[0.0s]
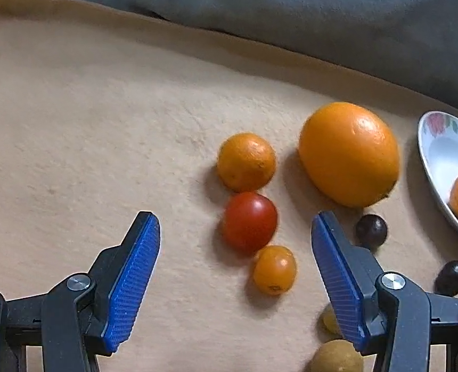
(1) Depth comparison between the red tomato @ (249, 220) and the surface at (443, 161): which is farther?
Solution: The surface at (443, 161)
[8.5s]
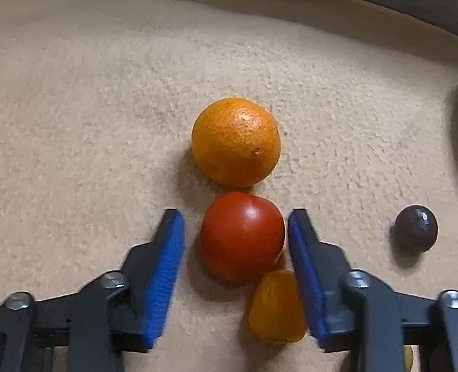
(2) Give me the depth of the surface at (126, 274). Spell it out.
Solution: Nine centimetres
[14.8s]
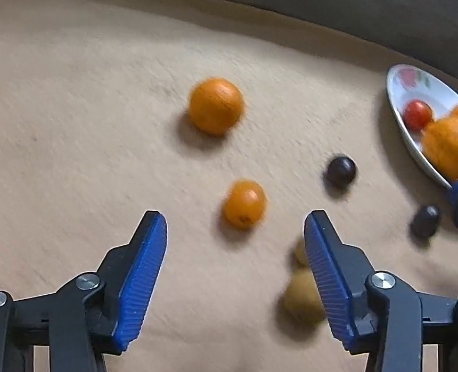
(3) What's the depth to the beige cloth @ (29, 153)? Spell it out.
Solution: Sixteen centimetres
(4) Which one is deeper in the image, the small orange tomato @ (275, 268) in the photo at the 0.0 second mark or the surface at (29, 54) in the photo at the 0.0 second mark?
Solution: The surface at (29, 54) in the photo at the 0.0 second mark
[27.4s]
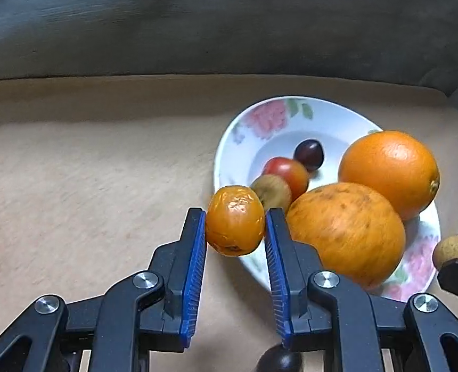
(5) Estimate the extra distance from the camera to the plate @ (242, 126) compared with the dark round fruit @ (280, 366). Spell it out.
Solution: Eight centimetres
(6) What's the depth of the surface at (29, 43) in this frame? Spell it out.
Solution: Seventeen centimetres
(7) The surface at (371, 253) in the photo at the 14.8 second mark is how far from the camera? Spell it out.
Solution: Twenty centimetres
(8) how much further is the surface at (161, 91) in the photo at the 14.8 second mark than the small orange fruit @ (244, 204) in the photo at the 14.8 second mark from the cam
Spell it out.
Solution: Four centimetres
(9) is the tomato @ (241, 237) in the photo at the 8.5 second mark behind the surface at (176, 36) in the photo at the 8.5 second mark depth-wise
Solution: No
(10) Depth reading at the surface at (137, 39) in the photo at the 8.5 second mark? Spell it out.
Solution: Sixteen centimetres
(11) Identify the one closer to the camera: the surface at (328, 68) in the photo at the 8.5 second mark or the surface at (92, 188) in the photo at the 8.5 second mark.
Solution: The surface at (92, 188) in the photo at the 8.5 second mark
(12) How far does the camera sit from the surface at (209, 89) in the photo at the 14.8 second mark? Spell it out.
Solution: Nineteen centimetres
